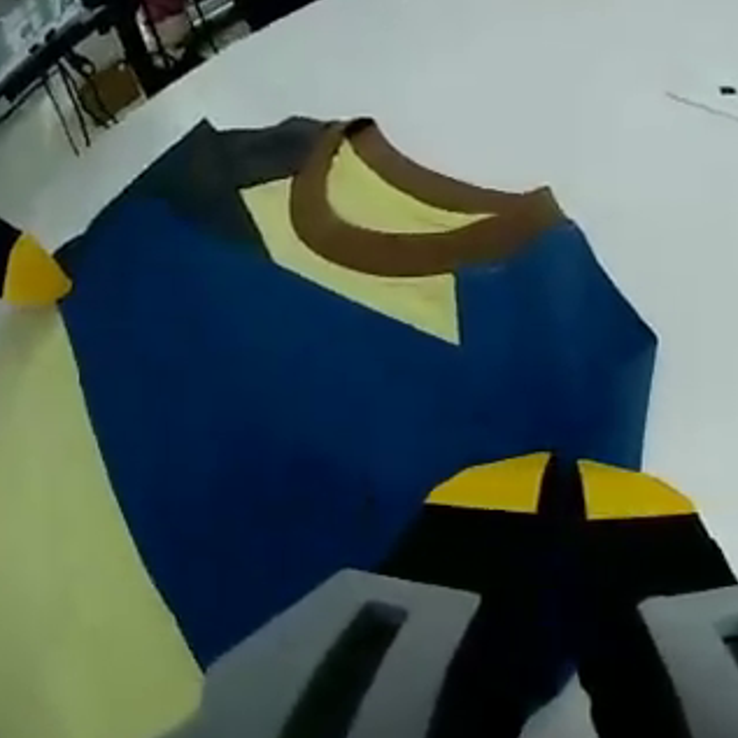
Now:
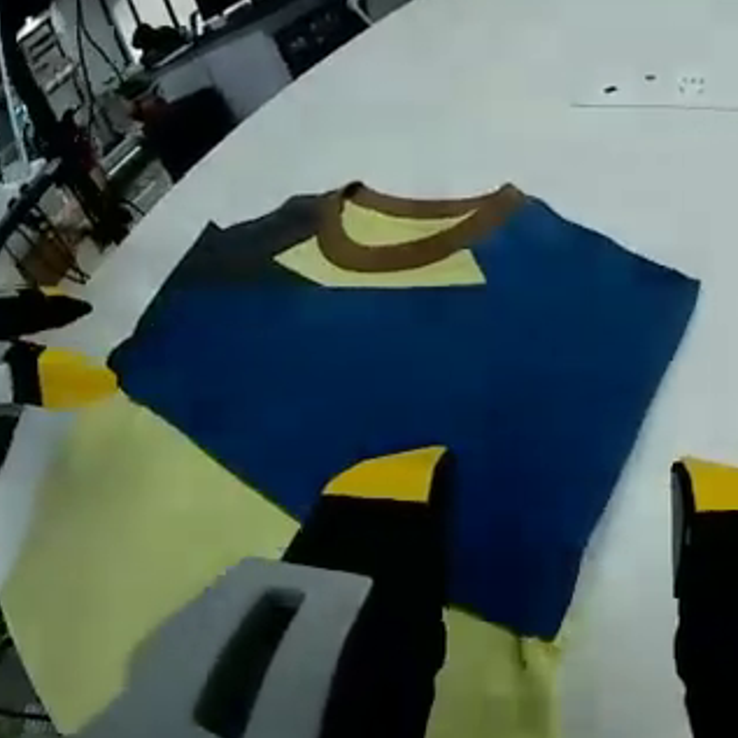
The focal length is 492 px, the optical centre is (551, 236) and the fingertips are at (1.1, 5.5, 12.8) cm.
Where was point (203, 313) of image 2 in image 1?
[151, 233]
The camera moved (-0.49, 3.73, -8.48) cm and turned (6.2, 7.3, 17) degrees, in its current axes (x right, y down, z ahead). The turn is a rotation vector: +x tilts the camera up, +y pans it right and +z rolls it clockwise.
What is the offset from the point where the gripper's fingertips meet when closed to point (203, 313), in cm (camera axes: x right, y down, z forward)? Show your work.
Same point in image 1: (151, 233)
Lens distortion: too large to triangulate
Estimated depth: about 25.3 cm
Right of the camera: about -22.1 cm
Down from the camera: about 4.9 cm
Offset = (right, down, depth) - fingertips = (-22.1, 4.9, 25.3) - (1.1, 5.5, 12.8) = (-23.2, -0.6, 12.5) cm
If I closed now, would that point be between the fingertips? no
